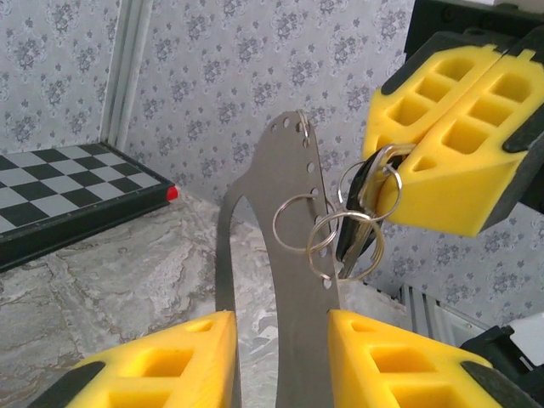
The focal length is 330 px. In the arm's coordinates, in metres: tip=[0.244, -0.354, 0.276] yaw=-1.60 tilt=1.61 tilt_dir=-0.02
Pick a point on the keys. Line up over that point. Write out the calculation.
Keys: pixel (353, 230)
Spot straight below the gripper: below the picture
Offset right in the picture ~ 0.014 m
Offset up in the picture ~ 0.023 m
Picture right, in the arm's axes = (cos(yaw), sin(yaw)) = (cos(-1.60), sin(-1.60)) = (-0.029, -1.000)
Picture up, in the arm's axes = (-sin(yaw), cos(yaw)) = (1.000, -0.029)
Move = offset right * picture right + offset up * picture up = 0.014 * (-0.029, -1.000) + 0.023 * (1.000, -0.029) = (0.023, -0.015) m
Target = tip + move = (0.244, -0.354) + (0.023, -0.015) = (0.267, -0.369) m
Distance to move = sqrt(0.023**2 + (-0.015)**2) = 0.027 m
Lined up before moving (within 0.02 m)? 0.027 >= 0.02, so no
